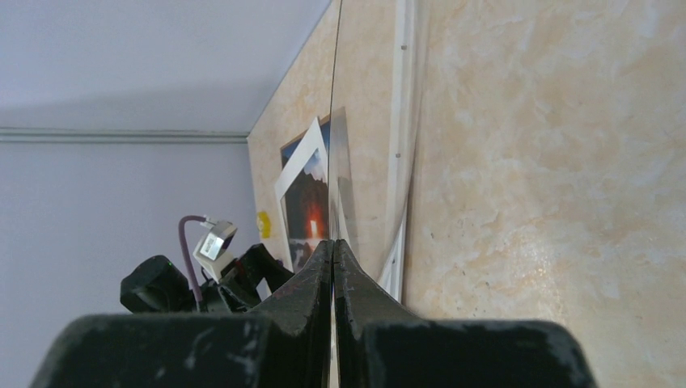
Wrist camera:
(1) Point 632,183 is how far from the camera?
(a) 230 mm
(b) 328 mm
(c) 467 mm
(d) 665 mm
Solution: a
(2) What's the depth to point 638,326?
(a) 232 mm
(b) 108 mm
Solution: a
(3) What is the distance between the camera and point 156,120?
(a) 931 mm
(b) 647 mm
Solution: a
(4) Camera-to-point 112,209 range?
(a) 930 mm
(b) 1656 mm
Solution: a
